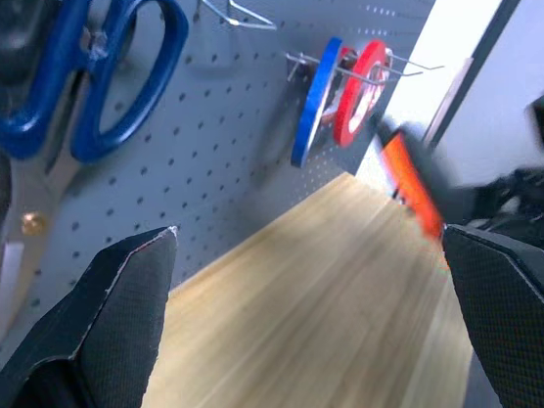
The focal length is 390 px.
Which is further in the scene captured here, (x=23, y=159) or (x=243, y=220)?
(x=243, y=220)

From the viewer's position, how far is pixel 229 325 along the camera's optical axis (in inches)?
14.48

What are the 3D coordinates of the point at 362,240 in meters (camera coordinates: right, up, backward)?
(0.130, -0.053, -0.557)

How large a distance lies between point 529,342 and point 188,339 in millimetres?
316

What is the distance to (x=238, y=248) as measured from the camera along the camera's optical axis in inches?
18.08

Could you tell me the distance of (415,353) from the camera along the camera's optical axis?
412mm

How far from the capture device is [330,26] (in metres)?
0.372

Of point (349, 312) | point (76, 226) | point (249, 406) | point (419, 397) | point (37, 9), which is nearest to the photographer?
point (37, 9)

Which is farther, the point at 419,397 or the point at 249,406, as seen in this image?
the point at 419,397

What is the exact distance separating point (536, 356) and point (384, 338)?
378mm

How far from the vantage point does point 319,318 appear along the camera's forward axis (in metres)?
0.411

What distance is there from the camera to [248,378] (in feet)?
1.087

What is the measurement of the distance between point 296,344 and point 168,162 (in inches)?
8.54

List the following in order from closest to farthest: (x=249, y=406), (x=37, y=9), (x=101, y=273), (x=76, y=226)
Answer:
(x=101, y=273) < (x=37, y=9) < (x=76, y=226) < (x=249, y=406)

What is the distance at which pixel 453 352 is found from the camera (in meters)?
0.429

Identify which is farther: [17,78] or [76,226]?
[76,226]

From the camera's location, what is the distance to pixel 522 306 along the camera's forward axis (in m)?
0.070

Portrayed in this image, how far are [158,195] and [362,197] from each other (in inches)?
17.99

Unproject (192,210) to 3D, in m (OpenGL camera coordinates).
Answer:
(-0.070, -0.006, -0.338)

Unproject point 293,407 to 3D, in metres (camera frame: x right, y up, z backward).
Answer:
(0.017, -0.172, -0.322)

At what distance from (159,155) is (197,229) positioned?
0.383 ft

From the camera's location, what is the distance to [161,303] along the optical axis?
0.093 m

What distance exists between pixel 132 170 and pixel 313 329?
25.0cm
